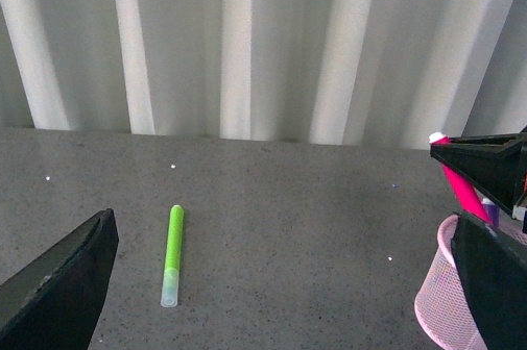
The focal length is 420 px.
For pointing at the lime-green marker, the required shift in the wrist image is down.
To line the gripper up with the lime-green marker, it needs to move 8.2 cm left.
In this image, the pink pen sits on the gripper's right.
